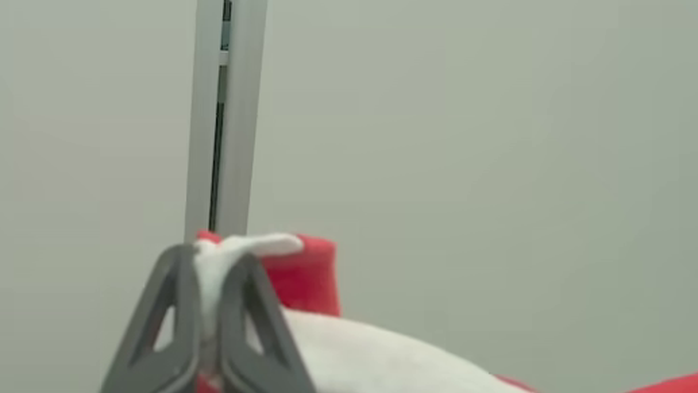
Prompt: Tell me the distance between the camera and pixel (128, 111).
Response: Looks like 67.1 cm.

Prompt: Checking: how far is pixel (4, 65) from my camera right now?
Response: It's 59.1 cm away.

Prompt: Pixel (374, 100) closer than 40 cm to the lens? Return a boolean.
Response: False

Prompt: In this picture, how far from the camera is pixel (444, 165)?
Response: Depth: 90.9 cm.

